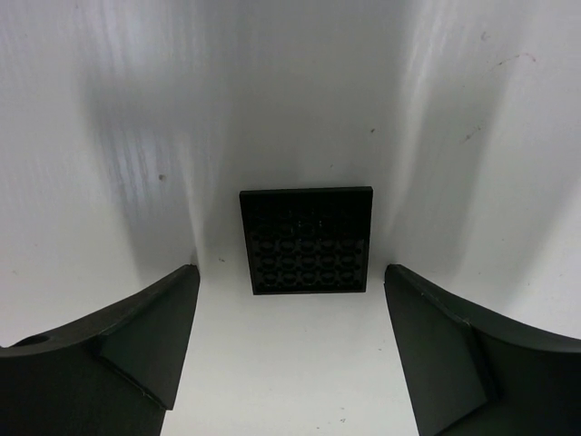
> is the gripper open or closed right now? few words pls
Open, fingers apart
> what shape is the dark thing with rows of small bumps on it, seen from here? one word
Square
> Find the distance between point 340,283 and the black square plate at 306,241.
It comes to 27 mm.
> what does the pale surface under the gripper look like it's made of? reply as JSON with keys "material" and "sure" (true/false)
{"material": "smooth, slightly shiny hard material, maybe metal or coated board", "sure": false}
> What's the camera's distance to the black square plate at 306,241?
I'd say 138 mm.
